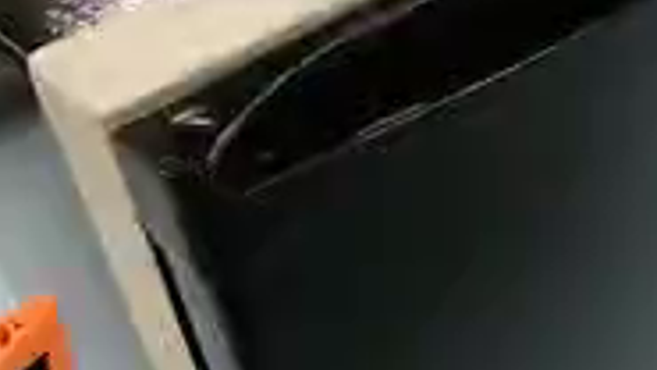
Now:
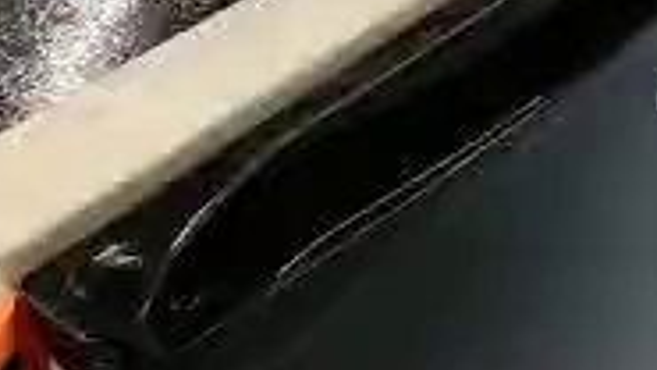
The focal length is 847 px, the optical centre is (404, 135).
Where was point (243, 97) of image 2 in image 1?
[313, 4]
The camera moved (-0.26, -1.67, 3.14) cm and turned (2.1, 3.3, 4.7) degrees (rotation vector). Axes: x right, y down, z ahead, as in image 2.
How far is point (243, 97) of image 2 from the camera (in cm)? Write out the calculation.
Same point in image 1: (313, 4)
Lens distortion: small
Without the rotation = (313, 4) rotated by (-2.1, -3.3, -4.7) degrees = (255, 45)
Parallax in y = 45 - 97 = -52 px
Pixels from centre = 45 - 135 = -90 px
Depth = (focal length * move down - pixels from centre * move ahead) / parallax = (847 * (-1.67) - (-90) * 3.14) / (-52) = (-1414.49 - (-282.6)) / (-52) = -1131.89 / (-52) = 21.8 cm
